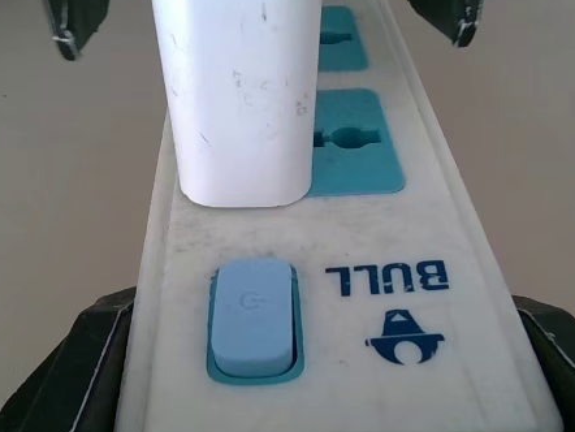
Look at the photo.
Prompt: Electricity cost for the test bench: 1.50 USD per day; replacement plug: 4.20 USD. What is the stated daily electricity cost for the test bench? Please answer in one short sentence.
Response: The stated electricity cost is 1.50 USD per day.

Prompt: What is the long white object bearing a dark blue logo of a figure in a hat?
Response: A power strip

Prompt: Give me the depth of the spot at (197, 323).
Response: around 70 mm

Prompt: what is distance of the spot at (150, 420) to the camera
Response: around 60 mm

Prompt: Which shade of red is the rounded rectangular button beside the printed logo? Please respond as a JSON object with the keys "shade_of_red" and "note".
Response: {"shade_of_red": null, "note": "The button is not red; it is light blue."}

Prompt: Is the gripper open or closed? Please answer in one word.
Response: Open

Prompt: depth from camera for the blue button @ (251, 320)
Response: around 68 mm

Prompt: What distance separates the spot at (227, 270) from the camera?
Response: around 72 mm

